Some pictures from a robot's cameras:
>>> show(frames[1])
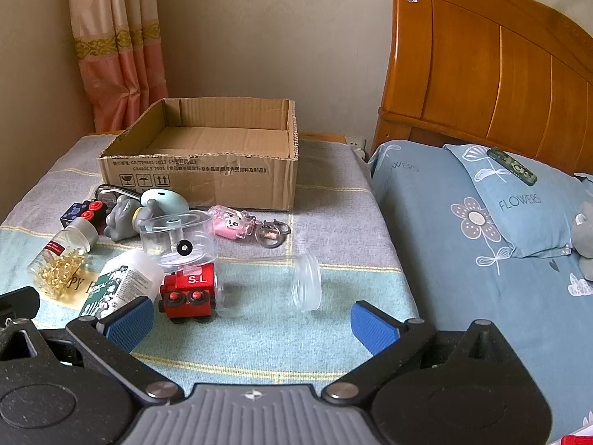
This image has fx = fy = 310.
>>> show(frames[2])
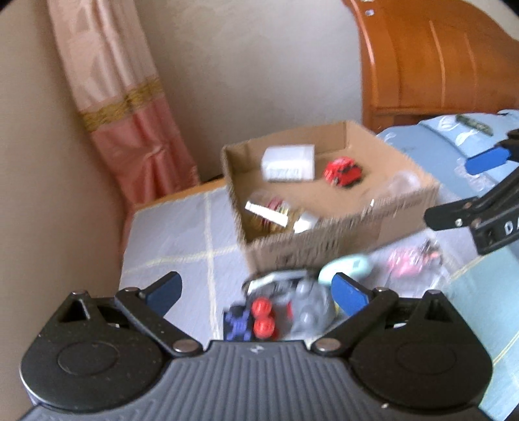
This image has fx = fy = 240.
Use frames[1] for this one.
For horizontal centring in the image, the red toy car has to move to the right.
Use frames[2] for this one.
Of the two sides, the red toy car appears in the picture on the right.
